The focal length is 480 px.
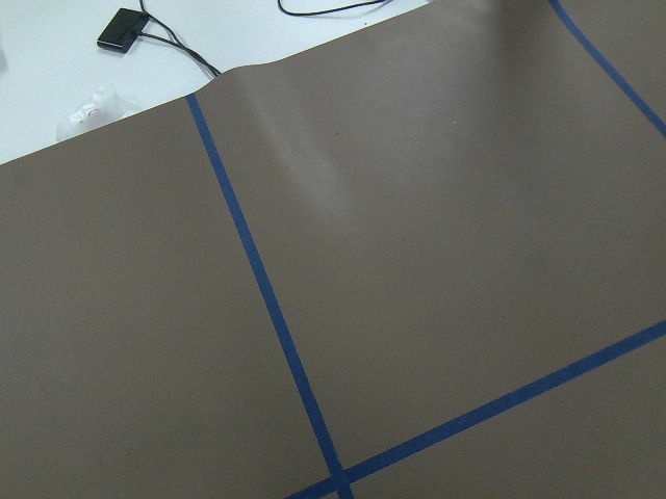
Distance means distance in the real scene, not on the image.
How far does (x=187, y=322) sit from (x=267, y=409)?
4.00 inches

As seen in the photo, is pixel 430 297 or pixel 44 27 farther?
pixel 44 27

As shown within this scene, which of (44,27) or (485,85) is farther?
(44,27)

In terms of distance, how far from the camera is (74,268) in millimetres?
440

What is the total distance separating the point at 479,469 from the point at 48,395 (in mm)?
345

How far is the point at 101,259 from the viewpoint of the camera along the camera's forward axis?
44.2 centimetres

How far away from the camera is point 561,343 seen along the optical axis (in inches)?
15.01

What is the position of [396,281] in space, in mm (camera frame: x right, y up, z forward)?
(55, -25, 412)

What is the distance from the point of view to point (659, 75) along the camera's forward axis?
47.7cm

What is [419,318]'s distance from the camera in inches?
15.66

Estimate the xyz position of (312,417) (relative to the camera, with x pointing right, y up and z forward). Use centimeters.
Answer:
(-1.6, -12.8, 37.4)

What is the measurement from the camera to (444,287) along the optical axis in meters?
0.407

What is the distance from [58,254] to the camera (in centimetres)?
44.7

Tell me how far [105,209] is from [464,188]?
1.113 feet

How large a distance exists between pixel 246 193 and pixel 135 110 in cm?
28.4

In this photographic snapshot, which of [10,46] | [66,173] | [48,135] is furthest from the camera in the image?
[10,46]

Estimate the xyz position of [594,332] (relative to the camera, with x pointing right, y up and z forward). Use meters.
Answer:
(0.208, -0.064, 0.383)

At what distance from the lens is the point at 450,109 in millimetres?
478

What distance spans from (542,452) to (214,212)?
1.104ft

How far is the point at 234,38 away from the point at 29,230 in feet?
1.276

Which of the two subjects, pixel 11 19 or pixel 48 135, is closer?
pixel 48 135

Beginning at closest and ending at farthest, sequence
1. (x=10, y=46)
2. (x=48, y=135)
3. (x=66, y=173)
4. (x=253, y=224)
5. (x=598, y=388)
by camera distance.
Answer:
(x=598, y=388)
(x=253, y=224)
(x=66, y=173)
(x=48, y=135)
(x=10, y=46)

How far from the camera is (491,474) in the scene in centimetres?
34.9
